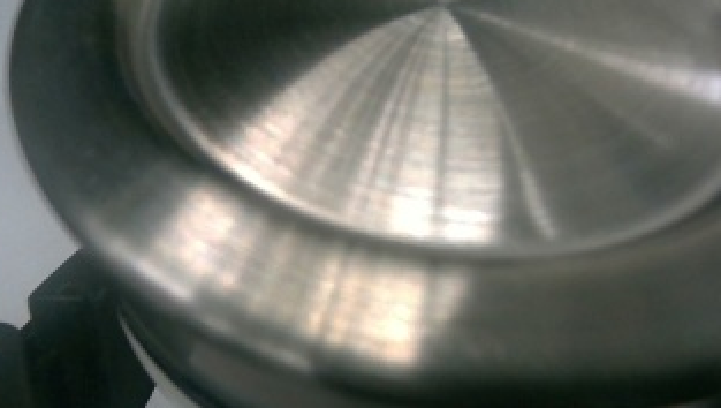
* **pixel column 44, row 250 observed depth (centimeters):** 19
* **distance camera to pixel column 3, row 139 (centimeters):** 22
* **more remote of pixel column 49, row 263 and pixel column 5, row 118:** pixel column 5, row 118
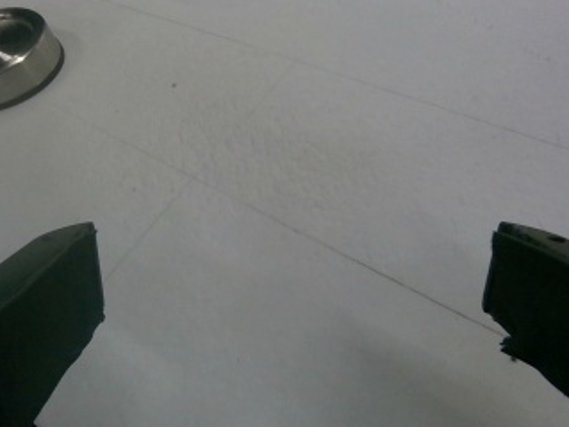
* **pixel column 13, row 202 observed depth (centimeters):** 18
* **distance camera to pixel column 198, row 256 (centimeters):** 16
* **more remote of pixel column 16, row 177 and pixel column 387, row 236:** pixel column 16, row 177
